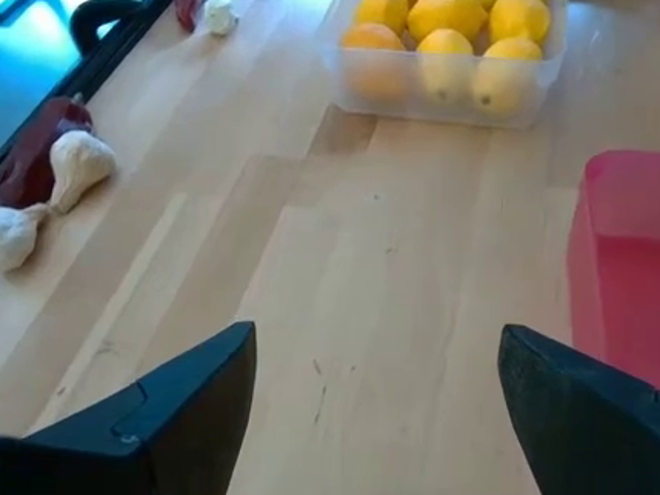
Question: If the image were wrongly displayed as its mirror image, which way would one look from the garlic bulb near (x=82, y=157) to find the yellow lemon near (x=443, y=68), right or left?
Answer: left

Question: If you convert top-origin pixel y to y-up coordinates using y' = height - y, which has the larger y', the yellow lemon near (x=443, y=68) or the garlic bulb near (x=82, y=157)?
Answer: the yellow lemon

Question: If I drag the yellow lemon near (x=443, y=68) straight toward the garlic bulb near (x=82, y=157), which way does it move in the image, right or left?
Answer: left

